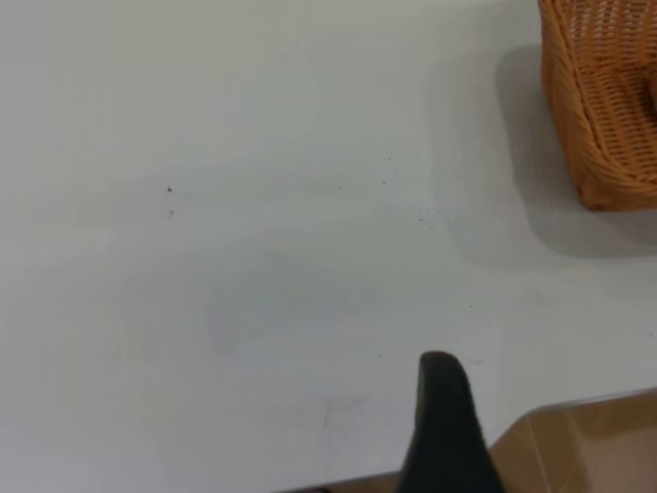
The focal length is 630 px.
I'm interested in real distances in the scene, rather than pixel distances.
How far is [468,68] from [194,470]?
387 mm

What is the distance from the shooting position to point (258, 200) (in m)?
0.474

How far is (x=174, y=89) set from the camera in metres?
0.525

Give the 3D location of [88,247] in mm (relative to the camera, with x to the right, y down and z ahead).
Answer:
(-177, -4, 453)

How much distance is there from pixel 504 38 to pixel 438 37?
0.189 feet

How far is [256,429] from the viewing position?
39.4 centimetres

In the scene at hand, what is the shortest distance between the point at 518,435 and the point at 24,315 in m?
0.333

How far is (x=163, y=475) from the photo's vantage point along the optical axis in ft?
1.245

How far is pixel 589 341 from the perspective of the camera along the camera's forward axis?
1.406 ft

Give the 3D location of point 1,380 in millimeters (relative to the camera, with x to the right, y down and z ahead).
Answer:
(-213, 81, 404)

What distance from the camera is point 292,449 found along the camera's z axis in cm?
38.9

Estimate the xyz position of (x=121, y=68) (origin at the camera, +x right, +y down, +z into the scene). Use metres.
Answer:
(-0.181, -0.156, 0.536)

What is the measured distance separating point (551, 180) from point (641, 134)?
76mm

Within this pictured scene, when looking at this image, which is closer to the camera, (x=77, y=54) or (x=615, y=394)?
(x=615, y=394)

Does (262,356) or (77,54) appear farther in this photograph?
(77,54)

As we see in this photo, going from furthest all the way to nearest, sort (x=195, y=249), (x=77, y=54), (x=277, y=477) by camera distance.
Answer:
(x=77, y=54), (x=195, y=249), (x=277, y=477)

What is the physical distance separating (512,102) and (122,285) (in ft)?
1.117

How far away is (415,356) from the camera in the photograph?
420mm

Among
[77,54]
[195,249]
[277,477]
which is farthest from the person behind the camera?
[77,54]

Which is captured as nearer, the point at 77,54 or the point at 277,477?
the point at 277,477

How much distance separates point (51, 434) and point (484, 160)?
0.360 meters

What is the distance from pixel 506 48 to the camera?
1.814 feet

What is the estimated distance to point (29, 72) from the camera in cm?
53.0
